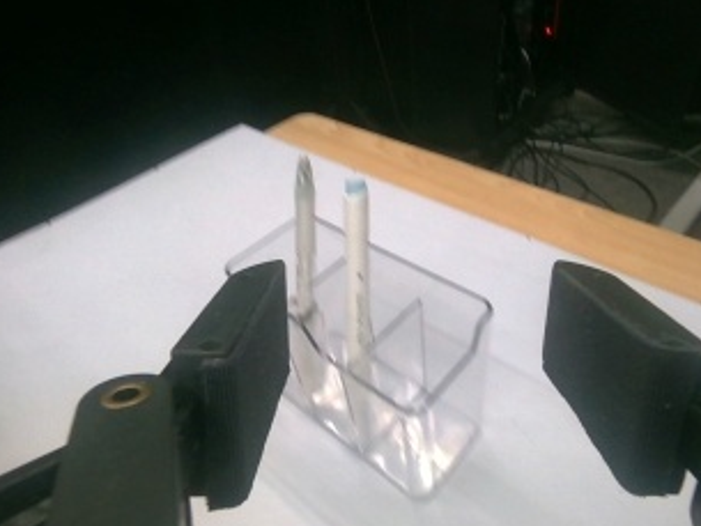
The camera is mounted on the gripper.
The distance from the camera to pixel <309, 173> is 10.9 inches.
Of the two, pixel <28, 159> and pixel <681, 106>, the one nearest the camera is pixel <28, 159>.
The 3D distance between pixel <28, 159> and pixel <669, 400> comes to 43.9 inches.
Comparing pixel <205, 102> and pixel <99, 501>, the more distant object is pixel <205, 102>.
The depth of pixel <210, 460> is 2.8 inches.
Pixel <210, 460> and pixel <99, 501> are 0.9 inches apart.
